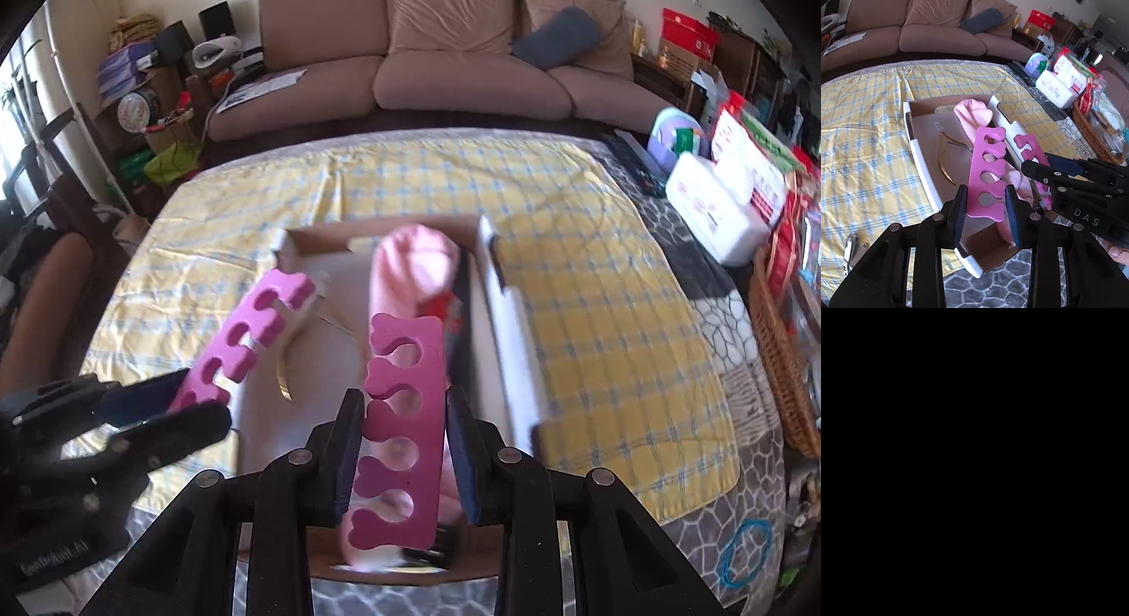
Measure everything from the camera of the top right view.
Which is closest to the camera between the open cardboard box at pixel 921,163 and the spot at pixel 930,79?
The open cardboard box at pixel 921,163
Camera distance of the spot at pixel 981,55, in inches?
Roughly 35.9 inches
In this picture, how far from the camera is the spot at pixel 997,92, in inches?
Roughly 15.9 inches
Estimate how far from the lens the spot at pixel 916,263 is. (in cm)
Roughly 4.5 centimetres
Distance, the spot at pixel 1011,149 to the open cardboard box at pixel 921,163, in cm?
Roughly 16.8 centimetres
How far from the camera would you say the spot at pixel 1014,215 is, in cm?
Roughly 8.0 centimetres
